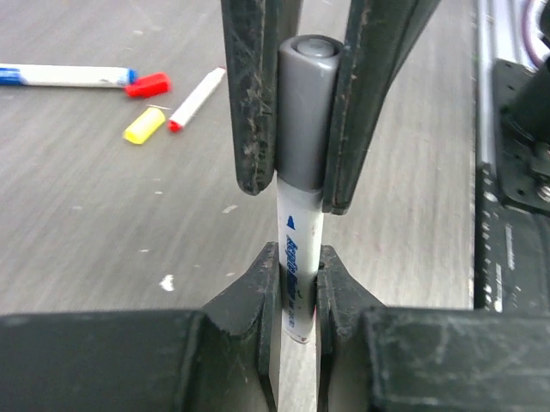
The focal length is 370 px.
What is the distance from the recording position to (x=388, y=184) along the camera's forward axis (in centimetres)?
28.5

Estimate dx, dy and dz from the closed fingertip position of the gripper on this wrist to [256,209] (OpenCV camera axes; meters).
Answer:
(-0.021, -0.017, 0.113)

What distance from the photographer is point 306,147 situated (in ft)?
0.25

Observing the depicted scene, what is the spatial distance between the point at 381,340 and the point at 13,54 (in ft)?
1.29

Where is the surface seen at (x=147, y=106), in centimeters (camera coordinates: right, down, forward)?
(-10.2, -8.0, 30.6)

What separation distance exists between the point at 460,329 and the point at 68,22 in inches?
16.72

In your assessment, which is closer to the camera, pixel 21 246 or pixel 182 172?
pixel 21 246

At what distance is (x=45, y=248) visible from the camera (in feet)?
0.77

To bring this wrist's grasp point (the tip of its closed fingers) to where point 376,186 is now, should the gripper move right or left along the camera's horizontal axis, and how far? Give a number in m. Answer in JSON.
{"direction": "right", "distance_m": 0.070}

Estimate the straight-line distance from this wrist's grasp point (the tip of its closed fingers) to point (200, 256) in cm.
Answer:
10.7

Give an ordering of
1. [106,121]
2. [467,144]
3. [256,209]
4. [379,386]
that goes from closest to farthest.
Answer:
[379,386], [256,209], [106,121], [467,144]

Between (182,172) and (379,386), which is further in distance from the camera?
(182,172)

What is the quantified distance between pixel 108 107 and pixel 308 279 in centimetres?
25.7

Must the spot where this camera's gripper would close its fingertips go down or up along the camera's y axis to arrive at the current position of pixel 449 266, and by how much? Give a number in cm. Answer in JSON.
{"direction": "down", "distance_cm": 2.4}

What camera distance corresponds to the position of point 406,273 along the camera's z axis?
244 millimetres

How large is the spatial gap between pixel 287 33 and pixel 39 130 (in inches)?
10.85

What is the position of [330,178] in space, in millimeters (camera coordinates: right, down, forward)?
(12, -6, 77)

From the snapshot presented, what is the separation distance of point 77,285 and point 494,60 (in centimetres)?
44.0

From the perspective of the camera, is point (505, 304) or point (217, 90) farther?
point (217, 90)

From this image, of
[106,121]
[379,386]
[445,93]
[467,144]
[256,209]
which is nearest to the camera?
[379,386]

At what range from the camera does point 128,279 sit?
0.23 meters

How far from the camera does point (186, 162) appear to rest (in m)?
0.28

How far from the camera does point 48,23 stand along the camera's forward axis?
0.35 meters

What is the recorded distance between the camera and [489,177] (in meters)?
0.30

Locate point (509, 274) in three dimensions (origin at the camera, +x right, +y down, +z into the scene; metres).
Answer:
(0.166, 0.049, 0.250)

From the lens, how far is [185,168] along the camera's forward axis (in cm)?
27.6

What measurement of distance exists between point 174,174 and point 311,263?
0.621 feet
